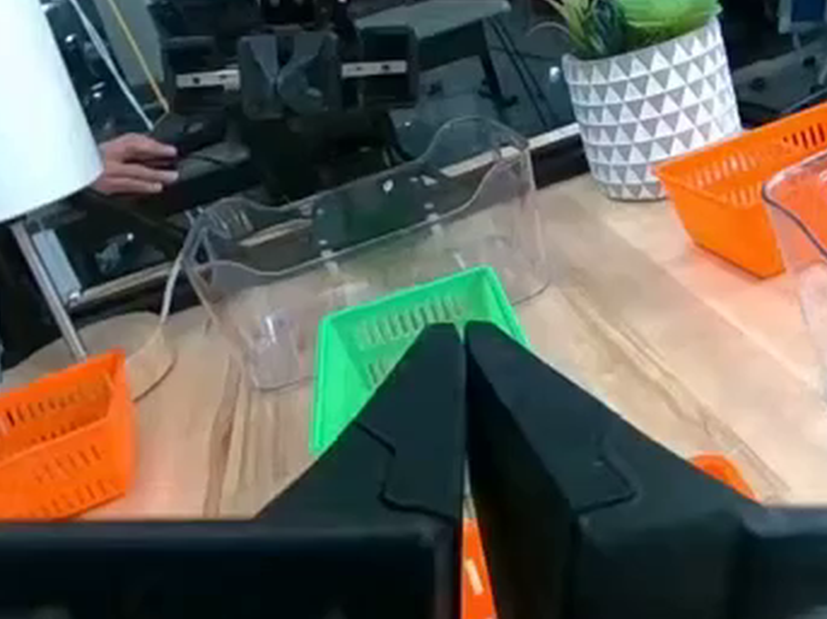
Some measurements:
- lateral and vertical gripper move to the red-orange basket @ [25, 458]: left 20.6 cm, down 21.0 cm
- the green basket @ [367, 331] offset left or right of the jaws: left 2.3 cm
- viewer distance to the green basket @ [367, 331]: 45.8 cm
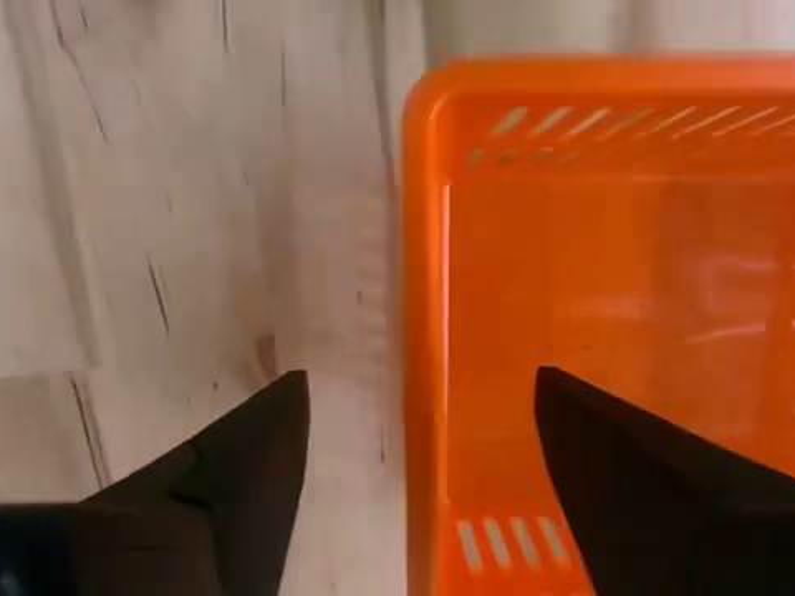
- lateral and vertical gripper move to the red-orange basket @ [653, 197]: right 6.0 cm, up 3.2 cm
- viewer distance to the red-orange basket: 13.5 cm
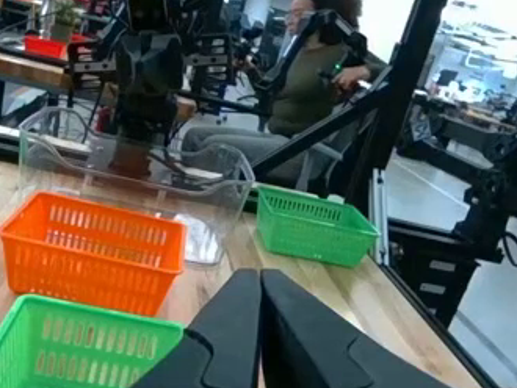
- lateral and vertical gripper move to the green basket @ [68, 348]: left 11.3 cm, down 15.2 cm
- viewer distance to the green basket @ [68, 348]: 34.2 cm
